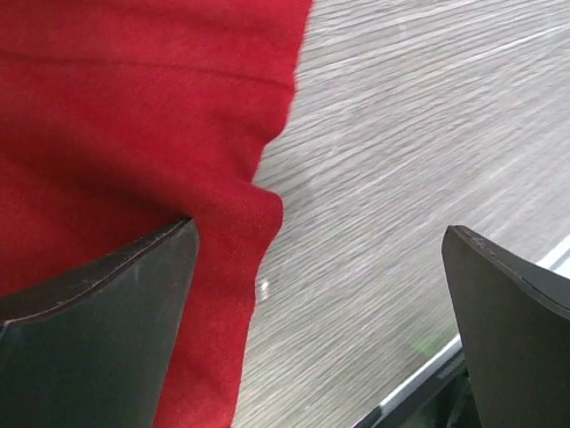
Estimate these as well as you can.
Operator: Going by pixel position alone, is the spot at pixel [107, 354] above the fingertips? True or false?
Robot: False
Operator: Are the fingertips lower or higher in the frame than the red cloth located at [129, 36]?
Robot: Lower
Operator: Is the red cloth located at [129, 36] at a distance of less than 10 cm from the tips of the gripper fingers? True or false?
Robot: True
